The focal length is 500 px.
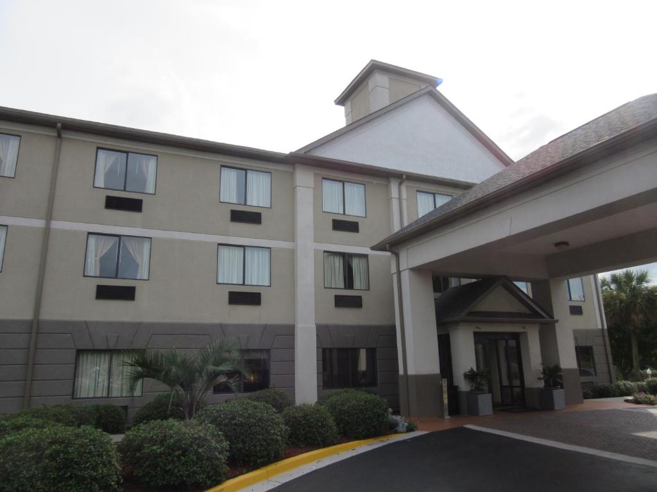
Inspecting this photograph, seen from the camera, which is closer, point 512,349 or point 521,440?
point 521,440

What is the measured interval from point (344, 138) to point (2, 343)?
1363 cm

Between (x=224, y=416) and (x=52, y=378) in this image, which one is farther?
(x=52, y=378)

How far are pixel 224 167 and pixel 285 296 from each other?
5.17 metres

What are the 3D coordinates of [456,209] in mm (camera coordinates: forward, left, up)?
(13547, -3491, 1006)

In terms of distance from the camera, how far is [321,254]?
60.9ft

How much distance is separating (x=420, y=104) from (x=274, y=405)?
1531cm

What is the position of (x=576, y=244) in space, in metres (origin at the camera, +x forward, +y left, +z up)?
(15.77, -7.87, 0.05)

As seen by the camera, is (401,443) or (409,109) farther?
(409,109)

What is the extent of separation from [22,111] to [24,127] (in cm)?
51

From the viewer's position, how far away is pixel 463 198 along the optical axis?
51.1ft

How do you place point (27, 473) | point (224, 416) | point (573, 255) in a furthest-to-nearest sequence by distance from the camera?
point (573, 255)
point (224, 416)
point (27, 473)

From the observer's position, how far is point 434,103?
23375 mm

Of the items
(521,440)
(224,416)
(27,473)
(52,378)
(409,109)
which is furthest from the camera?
(409,109)

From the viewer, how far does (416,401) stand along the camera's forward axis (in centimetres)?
1529

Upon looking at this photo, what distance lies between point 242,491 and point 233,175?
39.6ft

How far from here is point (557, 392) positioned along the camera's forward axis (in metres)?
16.5

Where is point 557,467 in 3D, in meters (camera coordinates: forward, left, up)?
(8.88, -4.10, -3.98)

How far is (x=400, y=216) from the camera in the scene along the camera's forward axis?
66.5 ft

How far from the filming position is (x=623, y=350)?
32344 millimetres

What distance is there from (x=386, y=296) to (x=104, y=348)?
10112 mm

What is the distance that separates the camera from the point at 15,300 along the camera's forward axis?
560 inches

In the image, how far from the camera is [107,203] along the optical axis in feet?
52.5
